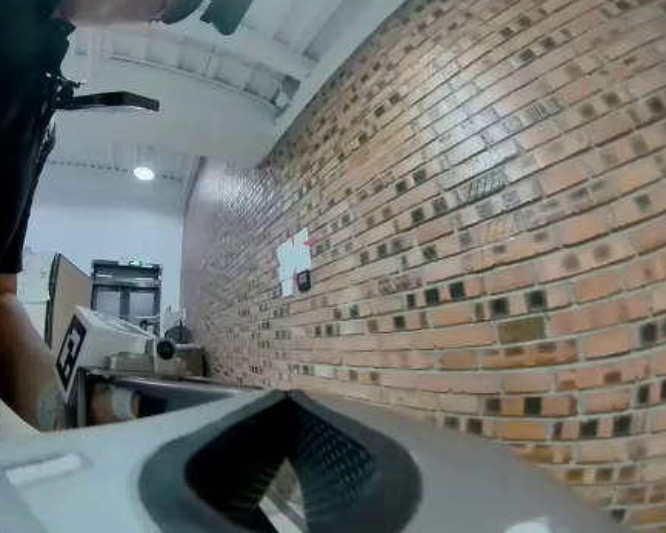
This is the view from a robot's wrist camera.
**Question:** Point [97, 294] — depth?
(A) 356 centimeters (B) 552 centimeters (C) 148 centimeters (D) 230 centimeters
**Answer:** A

**Question:** Guess how far point [171, 109] is from the lens.
(A) 111 centimeters (B) 53 centimeters
**Answer:** A

**Question:** Find the distance between point [396, 71] and the camera.
(A) 80 centimeters (B) 56 centimeters
**Answer:** A

**Question:** How far back from the lens is point [331, 320]?
(A) 97 centimeters (B) 63 centimeters
**Answer:** A

